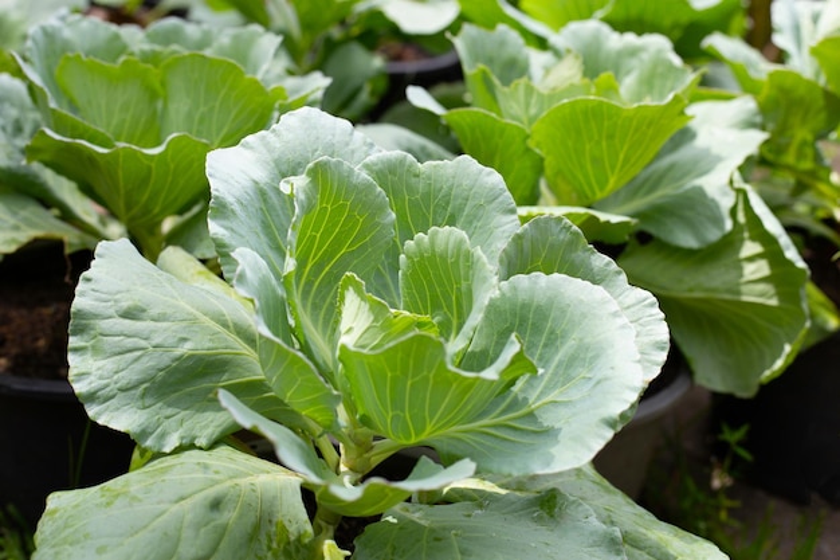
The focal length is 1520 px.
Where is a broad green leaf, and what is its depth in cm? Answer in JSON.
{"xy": [341, 485], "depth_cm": 105.0}
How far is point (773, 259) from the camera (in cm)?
141.8
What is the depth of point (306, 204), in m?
1.06
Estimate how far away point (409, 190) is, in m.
1.14
